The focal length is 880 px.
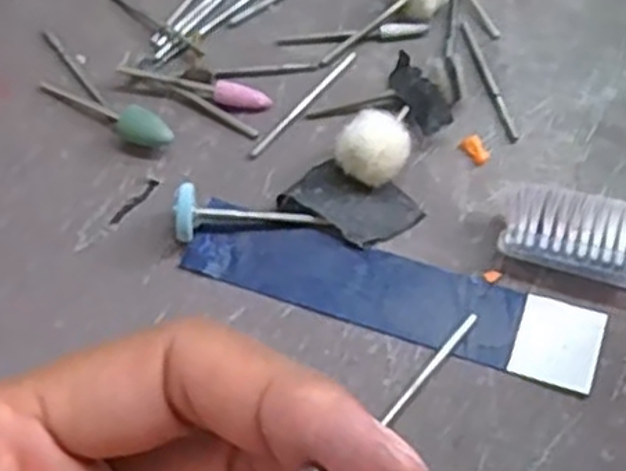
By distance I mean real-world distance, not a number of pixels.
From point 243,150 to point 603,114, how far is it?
101 mm

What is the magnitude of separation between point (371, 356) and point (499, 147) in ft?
0.228

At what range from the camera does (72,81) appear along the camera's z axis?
25.6 cm

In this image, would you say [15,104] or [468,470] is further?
[15,104]

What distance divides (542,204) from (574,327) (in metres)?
0.031

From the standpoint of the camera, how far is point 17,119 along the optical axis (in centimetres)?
25.2

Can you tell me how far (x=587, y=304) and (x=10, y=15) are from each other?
0.189 m

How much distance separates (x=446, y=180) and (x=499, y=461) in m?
0.074

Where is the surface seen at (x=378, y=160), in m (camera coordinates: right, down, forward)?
(0.017, -0.019, 0.222)

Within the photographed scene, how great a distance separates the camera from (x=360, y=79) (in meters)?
0.252

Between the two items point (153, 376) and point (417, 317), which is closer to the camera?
point (153, 376)

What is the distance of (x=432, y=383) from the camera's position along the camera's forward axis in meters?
0.207

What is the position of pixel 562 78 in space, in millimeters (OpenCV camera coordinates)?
(72, -45, 248)

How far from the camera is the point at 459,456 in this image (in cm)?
19.9

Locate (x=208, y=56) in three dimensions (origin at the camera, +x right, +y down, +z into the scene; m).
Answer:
(-0.030, -0.052, 0.254)

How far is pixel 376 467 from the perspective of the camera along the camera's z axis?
115mm

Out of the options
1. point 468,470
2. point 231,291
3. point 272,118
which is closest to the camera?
point 468,470

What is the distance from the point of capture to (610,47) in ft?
0.828

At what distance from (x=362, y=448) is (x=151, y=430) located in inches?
1.54

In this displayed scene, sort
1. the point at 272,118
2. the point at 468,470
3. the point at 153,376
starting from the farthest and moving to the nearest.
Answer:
the point at 272,118
the point at 468,470
the point at 153,376

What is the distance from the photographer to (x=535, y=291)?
21.5 cm

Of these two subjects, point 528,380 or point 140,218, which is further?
point 140,218

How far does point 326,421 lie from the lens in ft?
0.392
